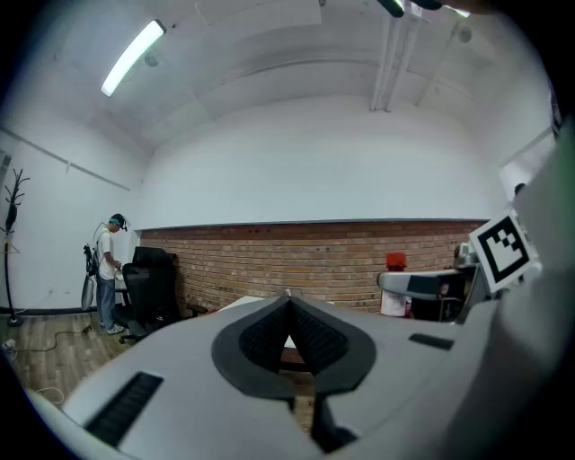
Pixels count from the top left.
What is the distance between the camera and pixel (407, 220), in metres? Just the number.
0.925

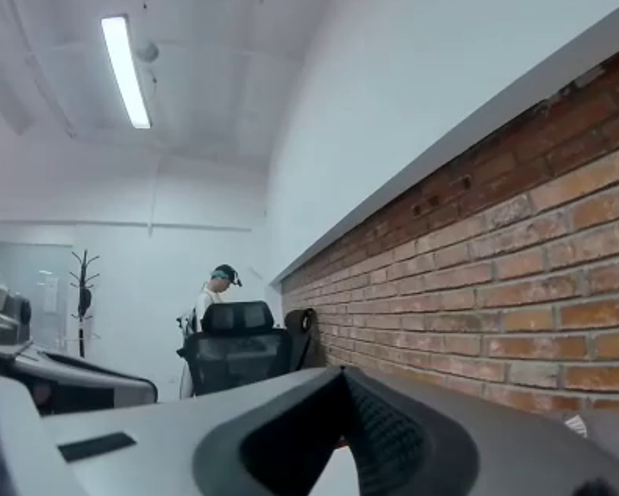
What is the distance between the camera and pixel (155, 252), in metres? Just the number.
2.729

